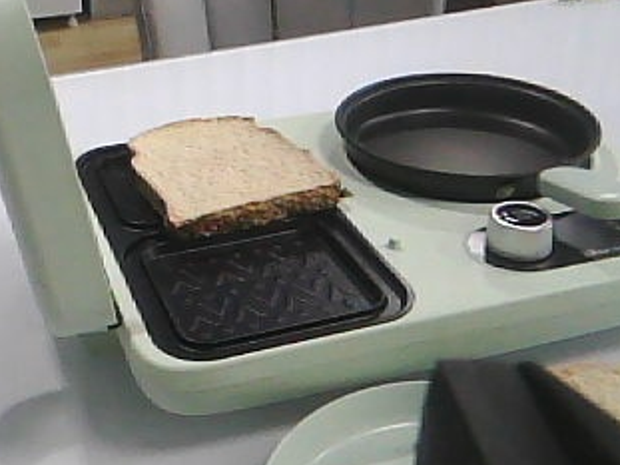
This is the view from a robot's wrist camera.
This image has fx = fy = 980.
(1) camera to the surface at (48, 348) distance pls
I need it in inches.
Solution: 22
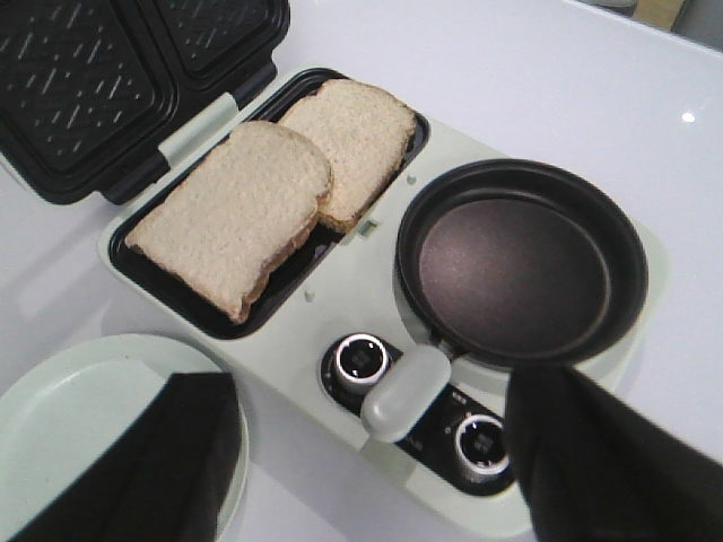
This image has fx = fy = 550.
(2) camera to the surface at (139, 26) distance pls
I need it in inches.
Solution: 15
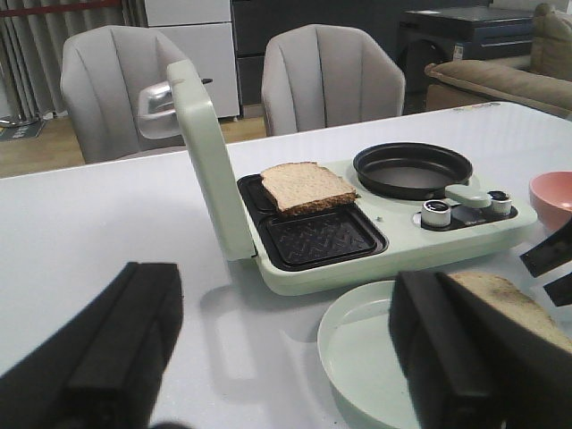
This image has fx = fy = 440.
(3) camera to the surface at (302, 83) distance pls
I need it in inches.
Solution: 57
